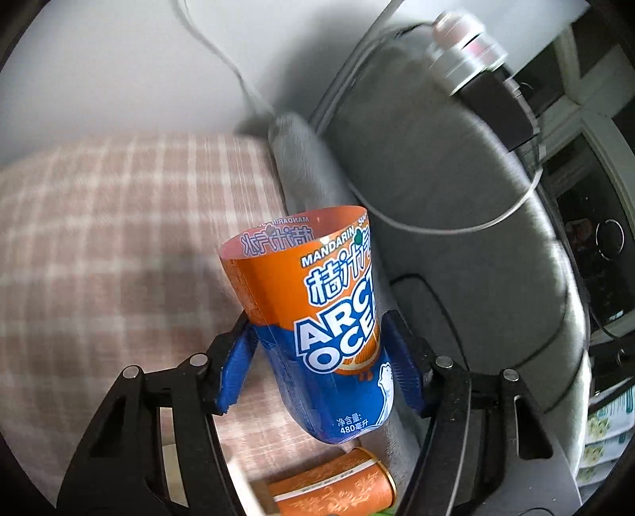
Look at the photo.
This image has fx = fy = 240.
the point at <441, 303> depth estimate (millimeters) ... 172
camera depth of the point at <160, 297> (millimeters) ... 173
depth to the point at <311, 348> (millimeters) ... 83
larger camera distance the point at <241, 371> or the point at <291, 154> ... point at <291, 154>
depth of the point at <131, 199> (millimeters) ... 190
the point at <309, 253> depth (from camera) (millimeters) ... 75
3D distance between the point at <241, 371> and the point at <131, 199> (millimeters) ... 215
